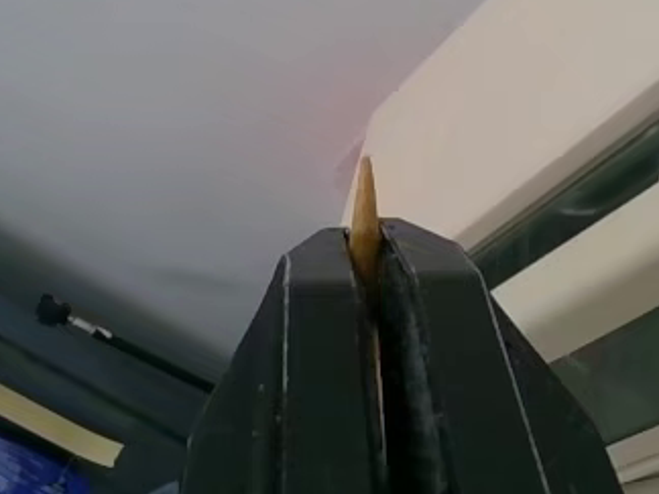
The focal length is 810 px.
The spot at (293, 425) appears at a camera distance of 63 mm.
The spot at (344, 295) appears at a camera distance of 76 mm.
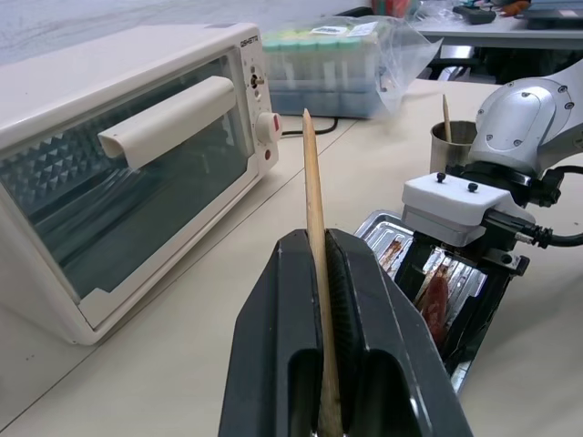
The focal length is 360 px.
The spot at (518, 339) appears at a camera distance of 267 mm.
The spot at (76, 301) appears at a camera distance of 273 mm.
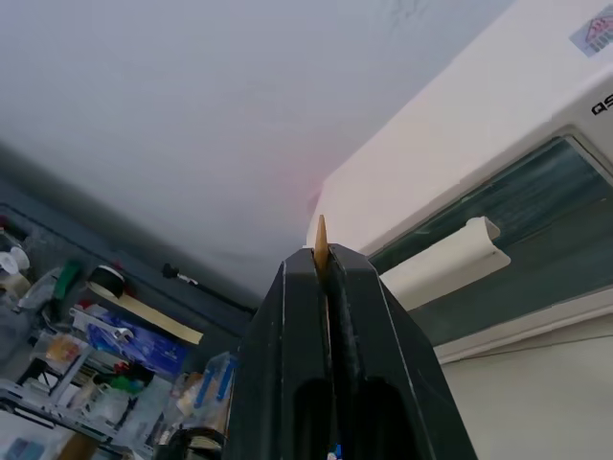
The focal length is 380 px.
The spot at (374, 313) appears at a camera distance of 68 mm.
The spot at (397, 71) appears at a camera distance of 533 mm.
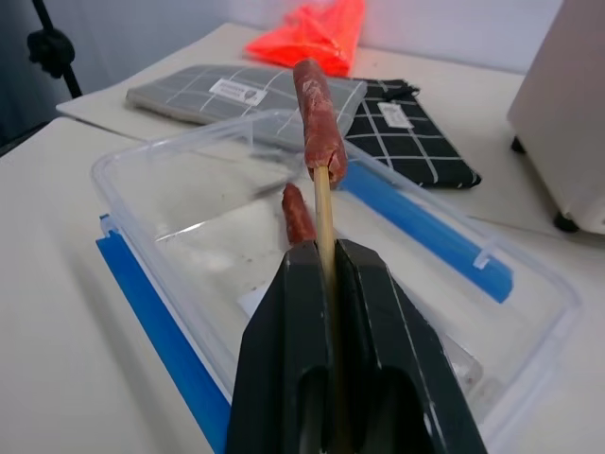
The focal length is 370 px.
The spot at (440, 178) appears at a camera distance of 310 mm.
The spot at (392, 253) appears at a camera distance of 248 mm.
